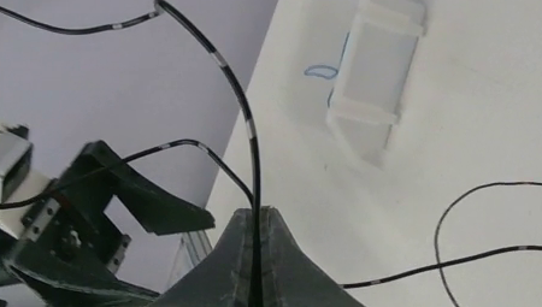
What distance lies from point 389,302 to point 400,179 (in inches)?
4.64

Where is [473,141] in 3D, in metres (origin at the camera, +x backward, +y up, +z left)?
(-0.439, 0.010, -0.171)

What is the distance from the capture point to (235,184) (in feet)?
2.780

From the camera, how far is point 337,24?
0.572 metres

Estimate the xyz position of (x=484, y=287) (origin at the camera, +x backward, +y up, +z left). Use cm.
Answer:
(-40.7, -10.5, -16.7)

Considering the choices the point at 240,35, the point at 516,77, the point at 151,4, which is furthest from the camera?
the point at 240,35

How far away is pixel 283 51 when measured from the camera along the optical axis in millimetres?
771

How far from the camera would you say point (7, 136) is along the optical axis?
375mm

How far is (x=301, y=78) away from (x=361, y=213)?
0.544ft

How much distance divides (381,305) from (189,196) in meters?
0.534

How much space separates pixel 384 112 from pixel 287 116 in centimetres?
23.4

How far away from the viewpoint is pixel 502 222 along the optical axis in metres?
0.402

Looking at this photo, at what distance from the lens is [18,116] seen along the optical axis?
2.624 feet

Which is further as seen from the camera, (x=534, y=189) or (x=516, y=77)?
(x=516, y=77)

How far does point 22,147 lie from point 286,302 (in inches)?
13.72

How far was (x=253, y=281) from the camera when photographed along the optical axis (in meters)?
0.093

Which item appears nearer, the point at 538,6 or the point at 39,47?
the point at 538,6

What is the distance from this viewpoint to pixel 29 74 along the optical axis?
0.780 meters

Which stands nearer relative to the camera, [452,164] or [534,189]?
[534,189]

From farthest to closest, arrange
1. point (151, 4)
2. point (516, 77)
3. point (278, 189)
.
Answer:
point (151, 4) → point (278, 189) → point (516, 77)

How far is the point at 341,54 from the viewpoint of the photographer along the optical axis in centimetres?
58.2

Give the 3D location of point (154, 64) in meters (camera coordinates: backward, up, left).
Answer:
(-0.844, 0.145, 0.189)

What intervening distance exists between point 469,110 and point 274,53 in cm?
40.3
